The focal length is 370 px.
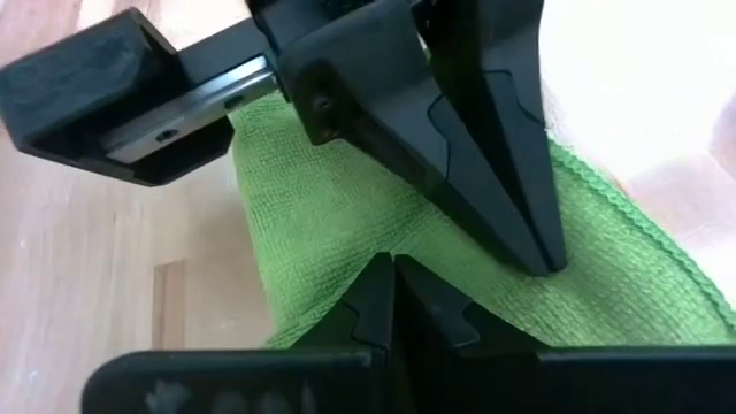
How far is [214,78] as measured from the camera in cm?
9.4

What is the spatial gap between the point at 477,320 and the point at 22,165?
0.623 feet

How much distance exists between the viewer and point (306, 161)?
0.433 feet

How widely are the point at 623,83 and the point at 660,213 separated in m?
0.070

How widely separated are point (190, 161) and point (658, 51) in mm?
220

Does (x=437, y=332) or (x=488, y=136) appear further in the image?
(x=488, y=136)

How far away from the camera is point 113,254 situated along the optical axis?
0.134m

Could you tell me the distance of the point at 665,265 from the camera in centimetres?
9.2

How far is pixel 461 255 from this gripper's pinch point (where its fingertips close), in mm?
17

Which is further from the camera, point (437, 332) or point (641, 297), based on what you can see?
point (641, 297)

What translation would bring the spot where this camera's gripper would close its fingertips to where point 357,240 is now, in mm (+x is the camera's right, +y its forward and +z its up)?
(-14, 5, 8)

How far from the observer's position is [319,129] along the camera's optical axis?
10.6 centimetres

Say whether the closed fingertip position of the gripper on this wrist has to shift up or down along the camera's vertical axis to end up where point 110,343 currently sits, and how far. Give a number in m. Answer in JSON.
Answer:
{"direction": "down", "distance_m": 0.025}

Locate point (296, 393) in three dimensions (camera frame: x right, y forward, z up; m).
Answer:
(-0.007, 0.035, -0.018)

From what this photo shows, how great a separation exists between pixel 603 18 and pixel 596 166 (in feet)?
0.333

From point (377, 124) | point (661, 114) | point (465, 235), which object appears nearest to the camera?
point (377, 124)

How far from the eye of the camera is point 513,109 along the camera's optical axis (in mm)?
88

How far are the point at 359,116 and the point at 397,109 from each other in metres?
0.013

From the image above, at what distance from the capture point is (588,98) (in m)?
0.168

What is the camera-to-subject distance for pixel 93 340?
11.9 cm

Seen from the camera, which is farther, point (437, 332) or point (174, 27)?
point (174, 27)

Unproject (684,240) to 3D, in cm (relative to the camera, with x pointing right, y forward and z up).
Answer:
(11.4, 13.2, -1.2)

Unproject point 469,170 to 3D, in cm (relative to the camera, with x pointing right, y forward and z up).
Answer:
(2.4, 8.8, 0.9)

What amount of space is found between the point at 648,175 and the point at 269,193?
14.6 centimetres

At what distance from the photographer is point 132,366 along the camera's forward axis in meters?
0.034

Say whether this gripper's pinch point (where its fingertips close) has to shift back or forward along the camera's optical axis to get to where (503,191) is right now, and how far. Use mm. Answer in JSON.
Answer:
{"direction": "back", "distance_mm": 19}

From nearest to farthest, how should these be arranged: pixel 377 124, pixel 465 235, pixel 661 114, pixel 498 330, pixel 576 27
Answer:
1. pixel 498 330
2. pixel 377 124
3. pixel 465 235
4. pixel 661 114
5. pixel 576 27
